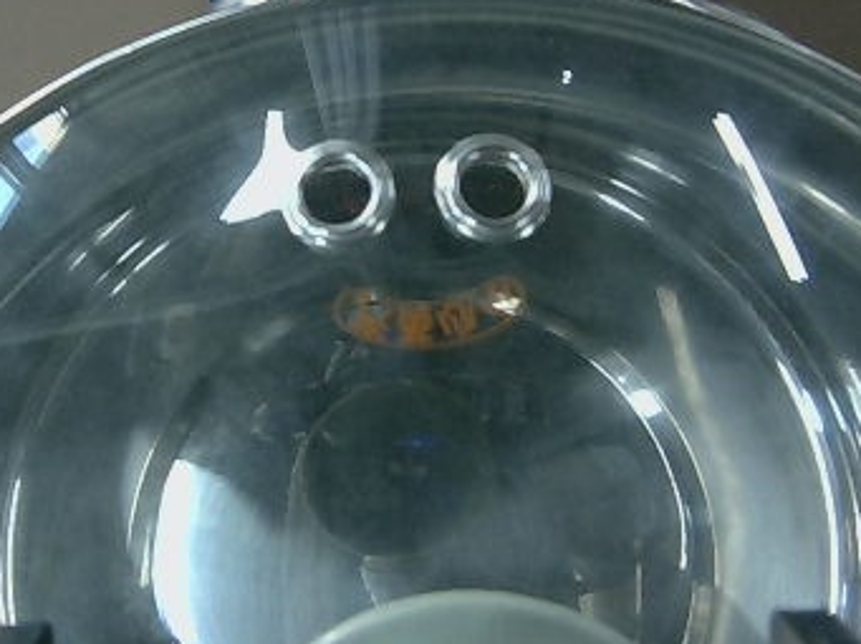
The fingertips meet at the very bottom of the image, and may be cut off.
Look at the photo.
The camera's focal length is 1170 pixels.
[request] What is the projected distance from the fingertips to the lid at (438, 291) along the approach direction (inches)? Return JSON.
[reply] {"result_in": 4.2}
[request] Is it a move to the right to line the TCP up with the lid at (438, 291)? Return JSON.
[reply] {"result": true}
